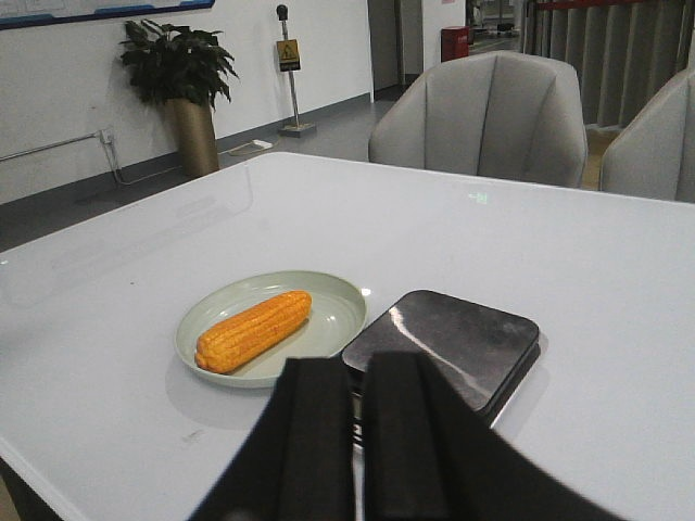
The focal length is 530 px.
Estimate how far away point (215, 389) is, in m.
0.499
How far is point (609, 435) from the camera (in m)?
0.405
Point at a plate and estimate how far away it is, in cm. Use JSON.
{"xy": [339, 306], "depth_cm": 59.0}
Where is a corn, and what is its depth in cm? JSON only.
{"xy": [237, 339], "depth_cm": 50.0}
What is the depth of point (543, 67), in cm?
113.3
